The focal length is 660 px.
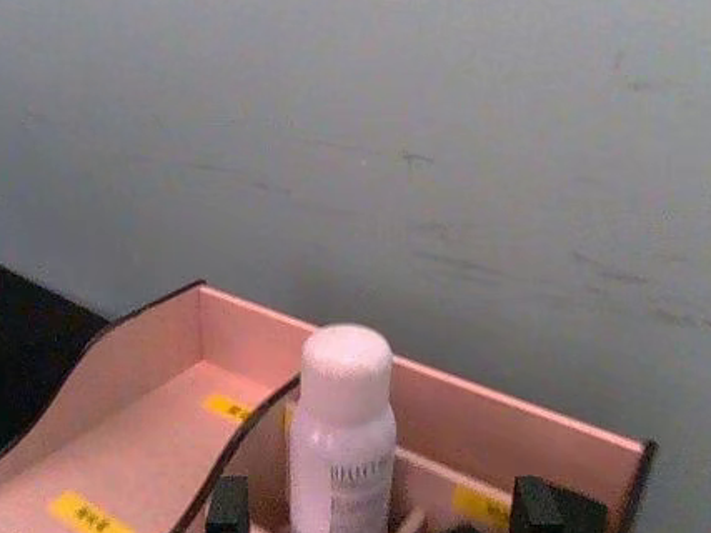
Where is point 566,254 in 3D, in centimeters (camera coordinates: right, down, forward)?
(11.6, -0.7, 35.9)

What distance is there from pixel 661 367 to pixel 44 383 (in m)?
0.466

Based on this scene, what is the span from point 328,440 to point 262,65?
0.898 feet

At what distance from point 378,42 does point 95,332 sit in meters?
0.398

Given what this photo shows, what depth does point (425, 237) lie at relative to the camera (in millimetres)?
407

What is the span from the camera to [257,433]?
0.309 meters

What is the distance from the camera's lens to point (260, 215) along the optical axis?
1.578 feet

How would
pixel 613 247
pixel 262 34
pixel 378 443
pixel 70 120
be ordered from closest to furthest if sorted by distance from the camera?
pixel 378 443 < pixel 613 247 < pixel 262 34 < pixel 70 120

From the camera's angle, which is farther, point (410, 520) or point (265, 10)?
point (265, 10)

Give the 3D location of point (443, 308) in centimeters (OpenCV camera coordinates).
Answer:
(5.6, 2.7, 41.7)

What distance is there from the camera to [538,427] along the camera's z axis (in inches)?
12.26

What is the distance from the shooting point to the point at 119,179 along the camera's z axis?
1.847ft

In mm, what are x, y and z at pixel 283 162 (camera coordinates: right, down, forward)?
(-49, -71, 451)

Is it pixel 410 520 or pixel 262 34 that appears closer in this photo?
pixel 410 520

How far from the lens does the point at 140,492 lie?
321 millimetres

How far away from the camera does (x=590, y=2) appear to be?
1.019 ft

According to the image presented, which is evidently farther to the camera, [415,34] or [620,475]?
[415,34]

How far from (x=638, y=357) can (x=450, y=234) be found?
126 mm

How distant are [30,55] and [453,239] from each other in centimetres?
42.0

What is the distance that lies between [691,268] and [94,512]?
1.036ft

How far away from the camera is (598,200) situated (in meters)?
0.340

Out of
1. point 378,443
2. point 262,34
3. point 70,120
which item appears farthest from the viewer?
point 70,120

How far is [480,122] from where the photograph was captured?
1.186 feet
